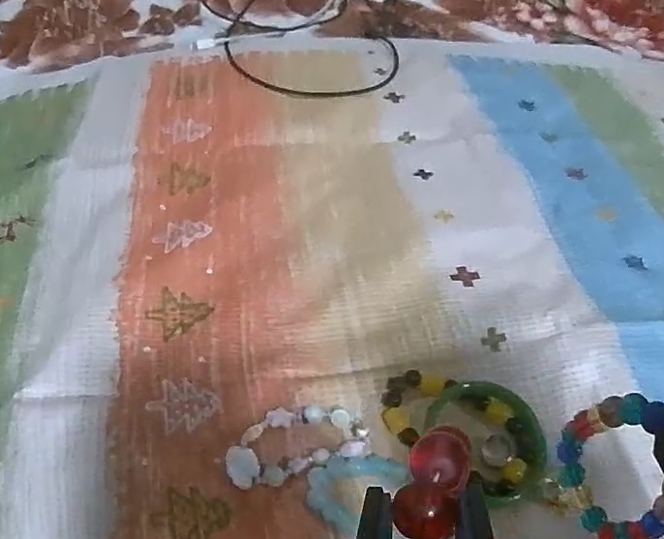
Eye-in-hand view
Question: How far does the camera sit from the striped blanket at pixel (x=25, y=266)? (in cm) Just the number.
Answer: 38.4

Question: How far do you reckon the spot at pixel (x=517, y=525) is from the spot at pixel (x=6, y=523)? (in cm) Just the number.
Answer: 26.8

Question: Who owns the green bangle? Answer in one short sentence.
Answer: I can't tell from the photo who owns it.

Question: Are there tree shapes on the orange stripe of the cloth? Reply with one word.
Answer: Yes

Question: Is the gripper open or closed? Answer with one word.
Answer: Closed

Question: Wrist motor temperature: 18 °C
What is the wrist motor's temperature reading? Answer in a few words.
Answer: 18 °C

